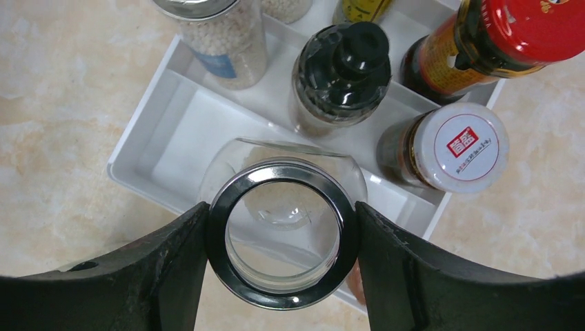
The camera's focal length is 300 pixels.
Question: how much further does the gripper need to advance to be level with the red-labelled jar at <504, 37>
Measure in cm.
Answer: About 7.6 cm

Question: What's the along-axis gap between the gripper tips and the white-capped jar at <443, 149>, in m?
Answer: About 0.054 m

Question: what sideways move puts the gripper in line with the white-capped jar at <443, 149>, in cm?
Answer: 10.3 cm right

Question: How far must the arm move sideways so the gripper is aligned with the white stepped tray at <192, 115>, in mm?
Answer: 92 mm left

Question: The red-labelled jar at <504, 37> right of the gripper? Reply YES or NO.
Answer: YES

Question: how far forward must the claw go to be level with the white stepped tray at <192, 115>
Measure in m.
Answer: About 0.142 m

